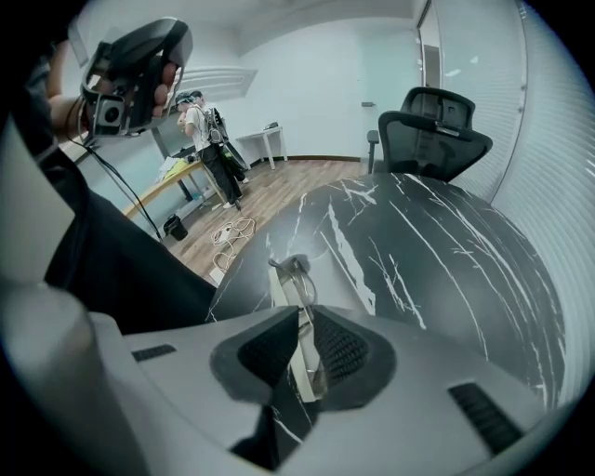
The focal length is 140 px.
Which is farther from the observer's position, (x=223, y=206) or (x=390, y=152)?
(x=223, y=206)

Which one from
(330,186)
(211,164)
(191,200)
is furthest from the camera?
(191,200)

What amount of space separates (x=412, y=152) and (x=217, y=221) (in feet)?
6.271

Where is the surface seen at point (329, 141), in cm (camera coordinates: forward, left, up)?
(220.1, -51.3, 167.4)

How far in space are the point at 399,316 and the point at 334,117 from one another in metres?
2.722

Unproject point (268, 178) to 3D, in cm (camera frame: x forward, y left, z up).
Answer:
(221.9, 54.3, 95.0)

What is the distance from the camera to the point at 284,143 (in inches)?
99.63

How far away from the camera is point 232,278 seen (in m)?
0.212

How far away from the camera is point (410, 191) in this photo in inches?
11.77

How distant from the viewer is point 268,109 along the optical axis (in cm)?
213.9

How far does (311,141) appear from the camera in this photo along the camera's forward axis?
2322mm

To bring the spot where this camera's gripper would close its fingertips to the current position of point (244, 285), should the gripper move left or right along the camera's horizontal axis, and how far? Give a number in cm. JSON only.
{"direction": "left", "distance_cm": 8.0}

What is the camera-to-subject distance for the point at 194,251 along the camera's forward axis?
1297 mm

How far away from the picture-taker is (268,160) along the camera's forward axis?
288.7 centimetres

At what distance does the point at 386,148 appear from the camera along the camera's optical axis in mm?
541

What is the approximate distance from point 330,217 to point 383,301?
0.178 m

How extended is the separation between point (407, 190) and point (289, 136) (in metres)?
2.820

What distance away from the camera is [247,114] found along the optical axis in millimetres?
2315

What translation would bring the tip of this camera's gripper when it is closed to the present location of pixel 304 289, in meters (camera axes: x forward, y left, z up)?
(0.074, -0.012, -0.019)

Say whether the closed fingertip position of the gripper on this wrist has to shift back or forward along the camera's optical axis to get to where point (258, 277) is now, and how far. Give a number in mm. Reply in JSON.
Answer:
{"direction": "forward", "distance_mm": 100}

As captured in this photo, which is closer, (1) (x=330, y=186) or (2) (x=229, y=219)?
(1) (x=330, y=186)

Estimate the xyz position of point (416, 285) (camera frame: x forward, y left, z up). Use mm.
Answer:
(153, -156, -68)

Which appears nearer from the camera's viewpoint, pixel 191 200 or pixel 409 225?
pixel 409 225

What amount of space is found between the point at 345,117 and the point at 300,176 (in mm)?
1239

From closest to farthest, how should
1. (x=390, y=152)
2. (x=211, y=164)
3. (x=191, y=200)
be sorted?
(x=390, y=152), (x=211, y=164), (x=191, y=200)

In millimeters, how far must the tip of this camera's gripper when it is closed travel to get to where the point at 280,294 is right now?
67

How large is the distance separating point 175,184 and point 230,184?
4.142ft
